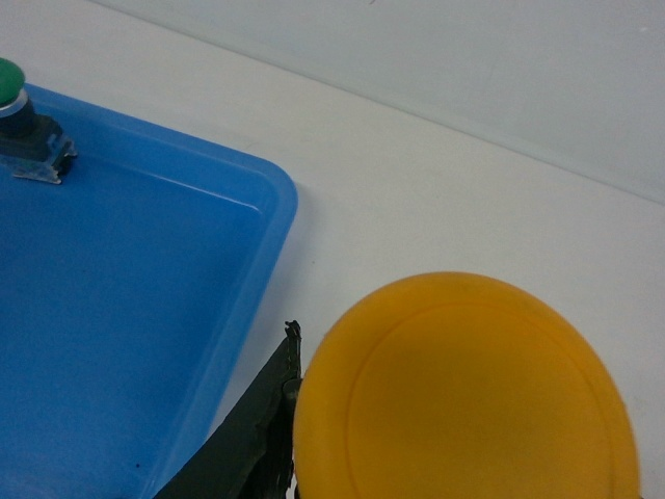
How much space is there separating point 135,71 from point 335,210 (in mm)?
213

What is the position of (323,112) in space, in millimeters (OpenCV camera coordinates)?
(-12, -127, 363)

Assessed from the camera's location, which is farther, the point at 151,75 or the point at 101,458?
the point at 151,75

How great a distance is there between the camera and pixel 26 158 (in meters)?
0.26

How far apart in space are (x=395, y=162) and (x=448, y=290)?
294mm

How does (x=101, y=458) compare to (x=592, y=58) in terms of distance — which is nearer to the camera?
(x=101, y=458)

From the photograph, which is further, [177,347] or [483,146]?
[483,146]

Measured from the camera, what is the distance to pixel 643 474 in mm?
256

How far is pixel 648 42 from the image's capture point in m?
0.31

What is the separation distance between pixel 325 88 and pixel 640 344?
1.070 feet

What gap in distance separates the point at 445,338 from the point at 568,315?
0.28 meters

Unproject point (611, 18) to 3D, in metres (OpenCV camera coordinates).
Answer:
(0.206, -0.180, 0.310)

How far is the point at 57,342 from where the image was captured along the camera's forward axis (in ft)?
0.78

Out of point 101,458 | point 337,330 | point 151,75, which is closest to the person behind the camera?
point 337,330

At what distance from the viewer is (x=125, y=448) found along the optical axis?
0.712 feet

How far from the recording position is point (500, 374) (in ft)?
0.21

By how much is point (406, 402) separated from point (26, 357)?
0.25 meters

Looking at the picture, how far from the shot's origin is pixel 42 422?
0.22m

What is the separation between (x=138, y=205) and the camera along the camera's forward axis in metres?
0.29

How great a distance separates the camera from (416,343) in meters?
0.07

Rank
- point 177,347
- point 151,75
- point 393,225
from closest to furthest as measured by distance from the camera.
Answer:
point 177,347, point 393,225, point 151,75

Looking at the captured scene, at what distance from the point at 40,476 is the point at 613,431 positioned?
25.2 centimetres

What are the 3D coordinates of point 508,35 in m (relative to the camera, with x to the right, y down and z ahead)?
(0.139, -0.181, 0.335)
